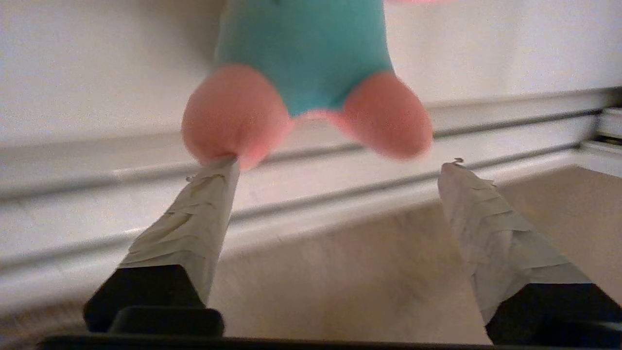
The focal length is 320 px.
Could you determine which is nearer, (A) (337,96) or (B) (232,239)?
(A) (337,96)

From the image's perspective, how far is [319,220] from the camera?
10.96 inches

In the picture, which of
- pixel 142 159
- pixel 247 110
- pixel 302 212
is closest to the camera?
pixel 247 110

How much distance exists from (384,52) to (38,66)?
0.180m

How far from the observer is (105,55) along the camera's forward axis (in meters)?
0.168

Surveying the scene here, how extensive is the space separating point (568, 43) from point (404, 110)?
31.2 centimetres

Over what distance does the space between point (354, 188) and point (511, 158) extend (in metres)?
0.224

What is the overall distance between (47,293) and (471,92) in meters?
0.374

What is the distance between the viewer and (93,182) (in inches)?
7.49

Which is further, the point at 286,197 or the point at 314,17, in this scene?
the point at 286,197

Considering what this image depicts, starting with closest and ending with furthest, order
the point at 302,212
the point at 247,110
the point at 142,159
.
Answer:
the point at 247,110 → the point at 142,159 → the point at 302,212

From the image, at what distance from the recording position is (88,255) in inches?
8.07

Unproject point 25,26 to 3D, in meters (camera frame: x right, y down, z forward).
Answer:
(-0.139, -0.074, 0.151)

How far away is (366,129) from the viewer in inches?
7.02

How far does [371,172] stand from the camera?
0.942ft

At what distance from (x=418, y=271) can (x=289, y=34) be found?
0.416 m

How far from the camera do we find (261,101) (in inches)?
5.94

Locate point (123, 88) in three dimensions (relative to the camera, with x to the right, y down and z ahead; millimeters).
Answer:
(-107, -52, 177)

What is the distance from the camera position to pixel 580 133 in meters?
0.417

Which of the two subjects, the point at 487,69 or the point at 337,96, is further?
the point at 487,69

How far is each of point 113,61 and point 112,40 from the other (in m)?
0.011

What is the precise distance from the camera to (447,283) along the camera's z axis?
1.686ft

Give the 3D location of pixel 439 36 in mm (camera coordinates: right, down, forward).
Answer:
(107, -120, 263)
